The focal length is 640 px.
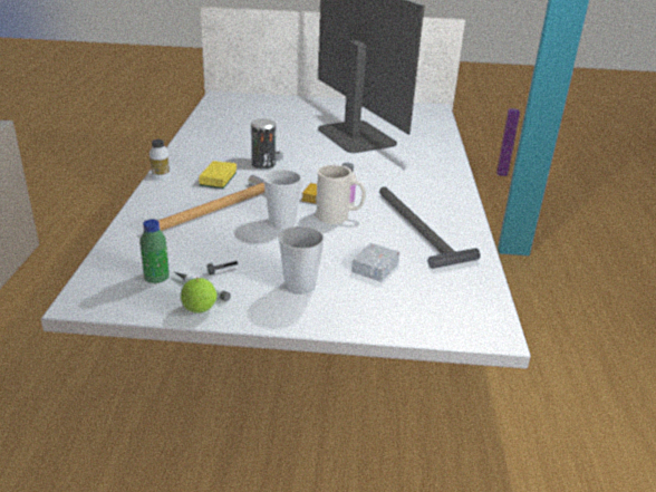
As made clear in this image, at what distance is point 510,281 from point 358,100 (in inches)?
48.36

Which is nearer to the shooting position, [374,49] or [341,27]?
[374,49]

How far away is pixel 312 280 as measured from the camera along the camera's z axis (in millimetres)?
1200

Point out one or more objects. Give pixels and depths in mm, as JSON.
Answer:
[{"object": "monitor", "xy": [368, 59], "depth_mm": 1750}, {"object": "cup", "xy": [300, 260], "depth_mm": 1158}, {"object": "sponge", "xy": [218, 174], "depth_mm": 1578}, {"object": "box", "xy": [375, 261], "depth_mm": 1264}]

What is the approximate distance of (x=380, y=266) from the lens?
125.1cm

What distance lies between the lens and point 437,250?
1357mm

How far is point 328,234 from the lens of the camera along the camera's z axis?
140.6 cm

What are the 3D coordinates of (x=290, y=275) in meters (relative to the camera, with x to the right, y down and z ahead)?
(-0.069, 0.054, 1.185)

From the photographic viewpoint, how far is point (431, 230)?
4.561ft

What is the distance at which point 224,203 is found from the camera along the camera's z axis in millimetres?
1476

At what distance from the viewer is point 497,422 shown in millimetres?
2006

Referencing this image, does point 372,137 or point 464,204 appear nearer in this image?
point 464,204

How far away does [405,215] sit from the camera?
1.463 meters

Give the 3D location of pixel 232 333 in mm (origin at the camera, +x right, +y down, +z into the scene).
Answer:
(-165, 150, 1105)

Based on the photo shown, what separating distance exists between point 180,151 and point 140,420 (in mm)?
826

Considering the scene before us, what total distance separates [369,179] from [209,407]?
896mm

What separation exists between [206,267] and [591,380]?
1519 mm
